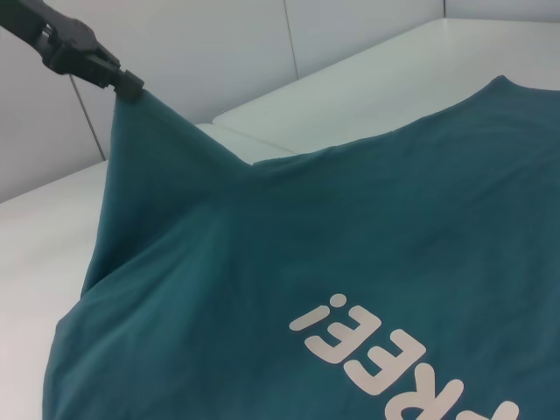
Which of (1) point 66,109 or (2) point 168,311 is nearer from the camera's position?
(2) point 168,311

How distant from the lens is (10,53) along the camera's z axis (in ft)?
2.399

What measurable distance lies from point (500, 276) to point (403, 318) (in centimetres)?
8.7

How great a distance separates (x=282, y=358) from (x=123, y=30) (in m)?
0.619

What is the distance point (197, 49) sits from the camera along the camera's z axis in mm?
892

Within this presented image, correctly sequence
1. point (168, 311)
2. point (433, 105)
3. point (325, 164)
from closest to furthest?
point (168, 311) → point (325, 164) → point (433, 105)

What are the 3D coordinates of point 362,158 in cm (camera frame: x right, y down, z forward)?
(9.5, -6.5, 65.2)

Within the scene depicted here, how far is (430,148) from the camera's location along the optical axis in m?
0.640

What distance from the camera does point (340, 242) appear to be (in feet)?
1.645

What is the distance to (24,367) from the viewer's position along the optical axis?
44.5 cm

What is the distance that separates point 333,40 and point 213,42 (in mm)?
270

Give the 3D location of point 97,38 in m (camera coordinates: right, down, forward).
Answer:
(-0.278, -0.257, 0.792)

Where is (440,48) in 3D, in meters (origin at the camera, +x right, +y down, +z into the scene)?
(0.291, -0.306, 1.003)

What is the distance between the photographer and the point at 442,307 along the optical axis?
399 millimetres

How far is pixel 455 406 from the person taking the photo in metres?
0.324

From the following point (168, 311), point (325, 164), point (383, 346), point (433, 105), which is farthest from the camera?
point (433, 105)

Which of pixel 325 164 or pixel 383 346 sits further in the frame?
pixel 325 164

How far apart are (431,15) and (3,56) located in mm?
879

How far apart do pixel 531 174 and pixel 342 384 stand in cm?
31.9

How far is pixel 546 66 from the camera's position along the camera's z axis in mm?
797

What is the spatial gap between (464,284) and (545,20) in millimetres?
781

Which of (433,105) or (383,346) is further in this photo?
(433,105)

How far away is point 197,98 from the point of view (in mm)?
922
